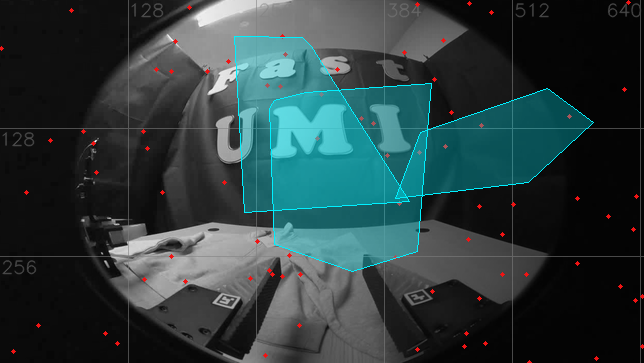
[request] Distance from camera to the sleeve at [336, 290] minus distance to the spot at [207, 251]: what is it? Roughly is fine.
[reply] -116 mm
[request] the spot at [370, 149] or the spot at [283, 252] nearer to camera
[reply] the spot at [283, 252]
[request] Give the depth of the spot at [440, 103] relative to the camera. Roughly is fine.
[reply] 648 mm
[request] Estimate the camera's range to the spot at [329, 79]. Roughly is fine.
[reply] 746 mm
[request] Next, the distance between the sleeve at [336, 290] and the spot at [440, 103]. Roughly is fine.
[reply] 1053 mm
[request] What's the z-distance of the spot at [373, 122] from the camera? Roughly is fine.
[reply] 702 mm
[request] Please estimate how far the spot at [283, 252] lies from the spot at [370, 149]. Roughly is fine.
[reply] 575 mm
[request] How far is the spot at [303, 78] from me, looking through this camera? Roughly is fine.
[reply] 748 mm
